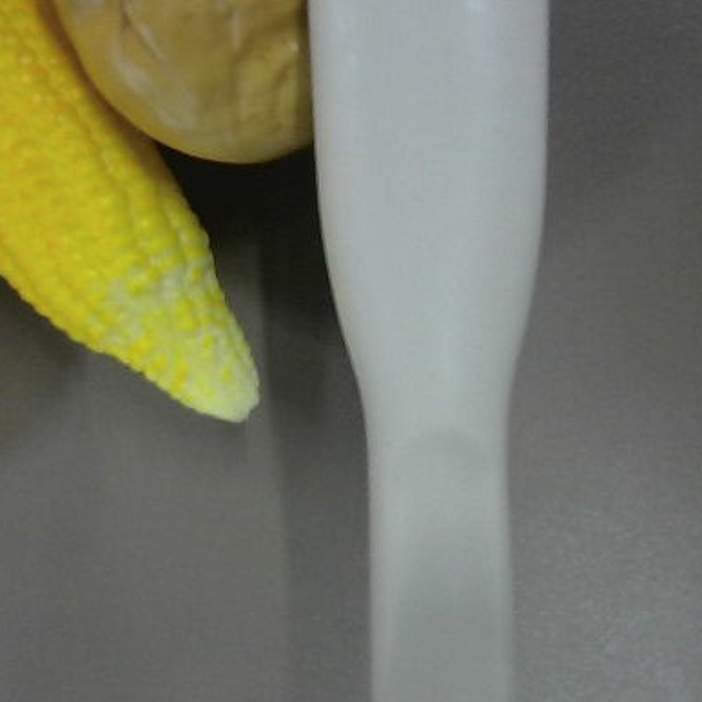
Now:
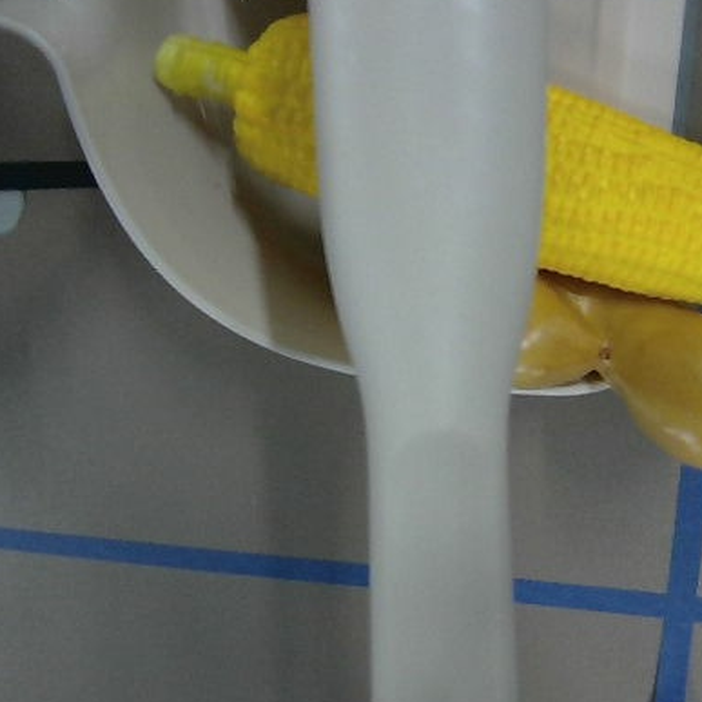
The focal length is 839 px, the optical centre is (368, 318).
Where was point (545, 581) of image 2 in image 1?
out of view
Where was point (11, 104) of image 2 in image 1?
out of view
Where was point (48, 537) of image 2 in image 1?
out of view
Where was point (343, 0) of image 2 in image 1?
moved
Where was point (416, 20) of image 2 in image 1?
moved
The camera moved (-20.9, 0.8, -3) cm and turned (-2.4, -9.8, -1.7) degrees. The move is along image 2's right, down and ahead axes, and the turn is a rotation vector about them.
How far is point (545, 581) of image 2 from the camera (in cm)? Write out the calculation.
In image 1: out of view, so can't triangulate
Depth by eye ≈ 30.5 cm
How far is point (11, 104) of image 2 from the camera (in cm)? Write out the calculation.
In image 1: out of view, so can't triangulate
Depth by eye ≈ 29.3 cm
